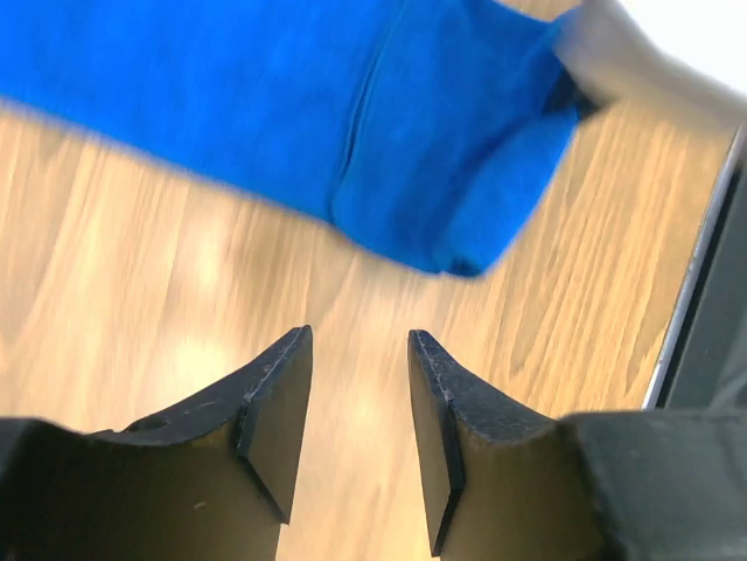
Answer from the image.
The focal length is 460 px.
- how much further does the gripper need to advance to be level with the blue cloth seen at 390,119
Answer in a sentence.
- The remaining forward travel before the fingers are even with the blue cloth seen at 390,119 is 14.6 centimeters.
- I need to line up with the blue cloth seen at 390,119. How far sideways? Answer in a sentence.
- Seen from the wrist camera, the blue cloth seen at 390,119 is offset from the fingertips by 1.4 centimeters right.
